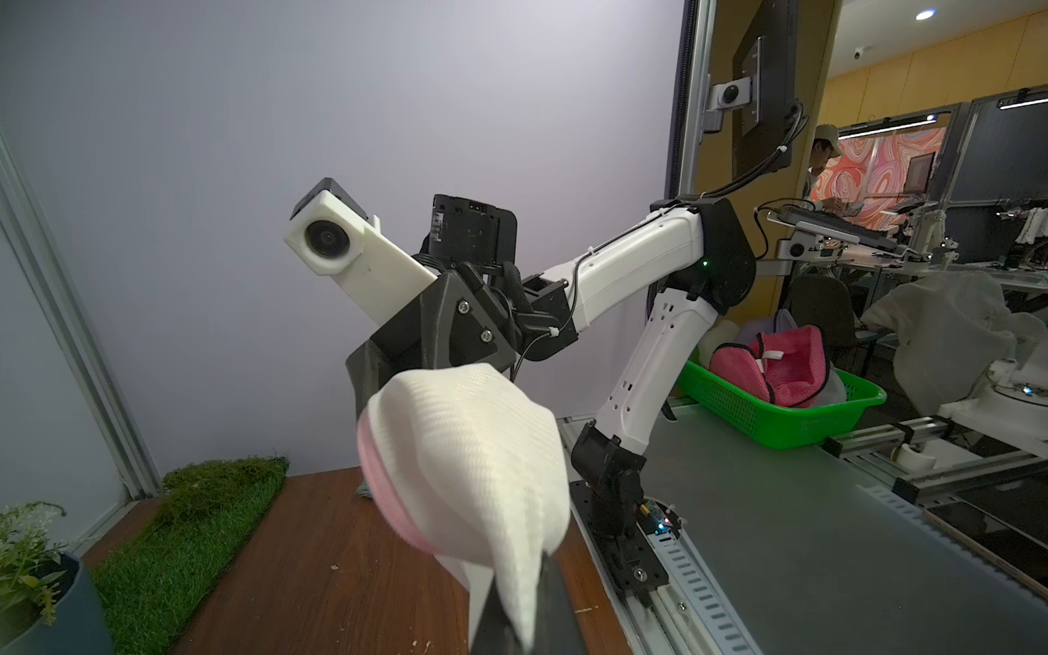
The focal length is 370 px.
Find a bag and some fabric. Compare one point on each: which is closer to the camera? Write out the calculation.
Bag: pixel (780, 369), depth ≈ 69.7 cm
Fabric: pixel (464, 462), depth ≈ 7.8 cm
Comparison: 7.8 < 69.7
Answer: fabric
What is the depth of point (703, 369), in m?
0.776
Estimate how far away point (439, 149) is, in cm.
56.6
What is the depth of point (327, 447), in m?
0.683
